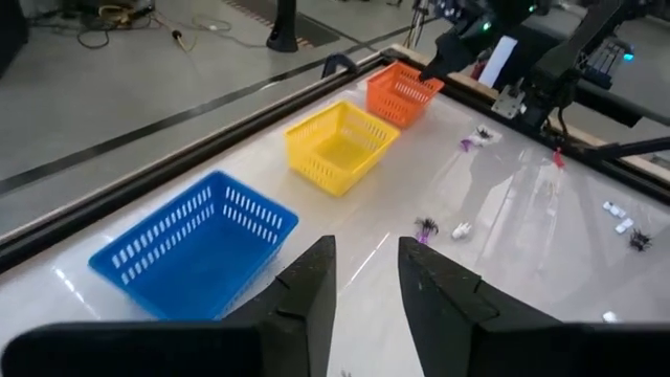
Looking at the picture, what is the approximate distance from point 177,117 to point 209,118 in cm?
17.6

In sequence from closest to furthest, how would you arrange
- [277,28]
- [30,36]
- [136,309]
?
[136,309]
[30,36]
[277,28]

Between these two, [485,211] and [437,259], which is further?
[485,211]

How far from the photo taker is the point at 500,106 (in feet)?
2.50

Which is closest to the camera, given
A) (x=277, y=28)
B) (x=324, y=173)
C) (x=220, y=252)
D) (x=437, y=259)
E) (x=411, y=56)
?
(x=437, y=259)

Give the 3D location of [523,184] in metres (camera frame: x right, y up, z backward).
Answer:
(0.323, 0.013, -0.586)

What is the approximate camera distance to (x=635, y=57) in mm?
1165

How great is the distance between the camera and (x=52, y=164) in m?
1.50

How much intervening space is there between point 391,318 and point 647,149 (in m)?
0.65

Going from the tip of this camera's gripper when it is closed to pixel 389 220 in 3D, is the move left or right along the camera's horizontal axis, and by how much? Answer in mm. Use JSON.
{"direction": "right", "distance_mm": 60}

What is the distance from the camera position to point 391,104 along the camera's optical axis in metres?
0.62

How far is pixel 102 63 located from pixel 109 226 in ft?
7.85

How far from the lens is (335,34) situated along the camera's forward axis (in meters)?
3.39

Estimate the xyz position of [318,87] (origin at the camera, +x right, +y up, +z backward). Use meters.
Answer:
(-0.037, 0.204, -0.662)

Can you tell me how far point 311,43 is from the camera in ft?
10.22

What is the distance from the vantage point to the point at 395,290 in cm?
38.3

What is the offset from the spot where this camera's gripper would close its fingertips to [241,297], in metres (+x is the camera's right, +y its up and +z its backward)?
(-0.107, -0.087, -0.229)

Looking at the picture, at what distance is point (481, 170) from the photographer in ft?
1.94

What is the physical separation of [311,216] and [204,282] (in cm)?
15.1

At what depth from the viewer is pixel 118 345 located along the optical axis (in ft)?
0.12

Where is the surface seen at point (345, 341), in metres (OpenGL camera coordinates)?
(0.008, -0.147, -0.331)

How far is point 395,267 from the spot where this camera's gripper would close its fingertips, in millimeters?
309

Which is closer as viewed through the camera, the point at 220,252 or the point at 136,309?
the point at 136,309

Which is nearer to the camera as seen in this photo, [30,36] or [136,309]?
[136,309]

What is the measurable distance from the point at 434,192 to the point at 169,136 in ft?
5.51

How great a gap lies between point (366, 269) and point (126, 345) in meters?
0.37

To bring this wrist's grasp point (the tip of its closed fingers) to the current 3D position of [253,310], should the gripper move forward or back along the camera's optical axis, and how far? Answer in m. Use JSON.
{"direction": "back", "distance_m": 0.048}
